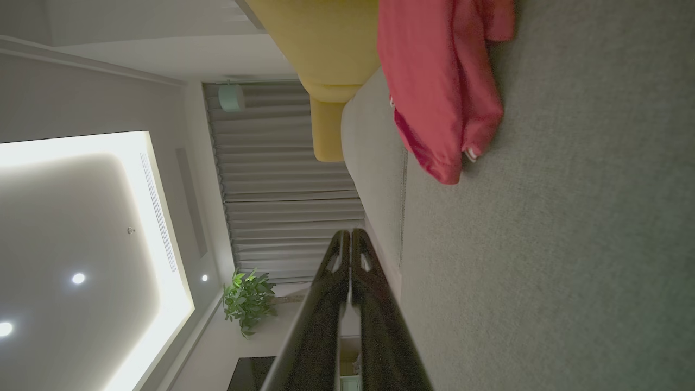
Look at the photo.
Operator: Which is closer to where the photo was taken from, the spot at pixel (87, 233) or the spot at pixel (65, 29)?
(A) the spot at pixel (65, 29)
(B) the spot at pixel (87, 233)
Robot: (A)
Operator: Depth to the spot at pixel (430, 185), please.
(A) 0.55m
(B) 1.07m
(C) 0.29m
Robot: (C)
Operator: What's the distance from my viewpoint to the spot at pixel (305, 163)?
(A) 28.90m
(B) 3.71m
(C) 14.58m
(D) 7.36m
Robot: (B)
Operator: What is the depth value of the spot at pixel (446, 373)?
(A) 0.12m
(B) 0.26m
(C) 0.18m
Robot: (B)
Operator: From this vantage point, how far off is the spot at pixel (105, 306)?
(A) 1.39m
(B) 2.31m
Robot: (B)
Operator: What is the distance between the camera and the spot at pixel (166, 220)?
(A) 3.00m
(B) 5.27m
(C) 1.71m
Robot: (A)
